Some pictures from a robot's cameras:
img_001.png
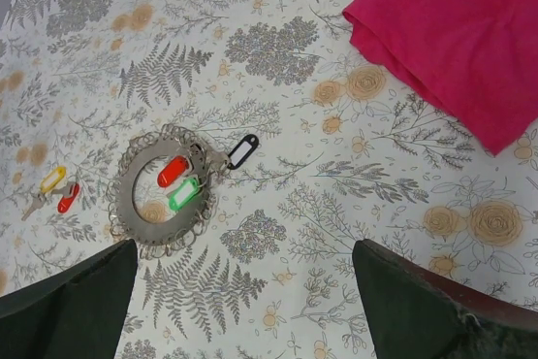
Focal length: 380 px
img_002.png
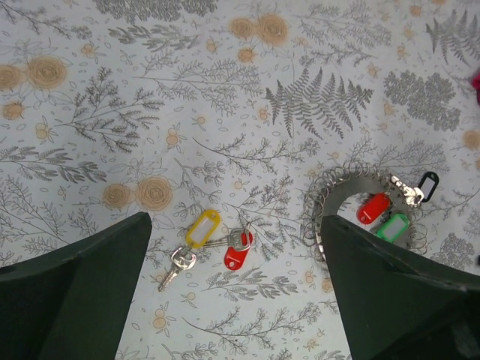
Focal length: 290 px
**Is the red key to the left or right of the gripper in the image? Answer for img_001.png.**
left

